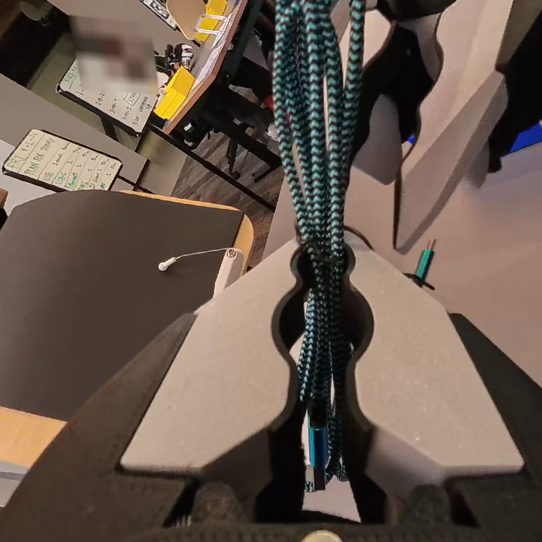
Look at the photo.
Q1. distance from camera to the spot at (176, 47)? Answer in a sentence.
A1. The picture puts the spot at (176, 47) at a depth of 304.0cm.

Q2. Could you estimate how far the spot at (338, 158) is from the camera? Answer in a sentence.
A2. The spot at (338, 158) appears at a camera distance of 10.9cm.

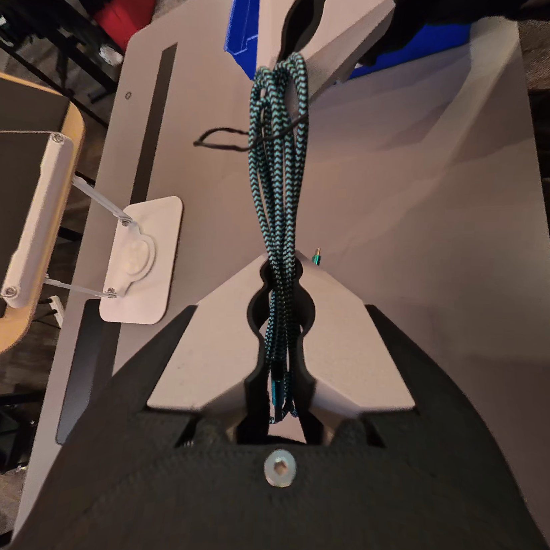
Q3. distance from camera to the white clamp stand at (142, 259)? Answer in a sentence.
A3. The picture puts the white clamp stand at (142, 259) at a depth of 47.5cm.

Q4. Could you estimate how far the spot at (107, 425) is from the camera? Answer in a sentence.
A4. The spot at (107, 425) appears at a camera distance of 6.0cm.

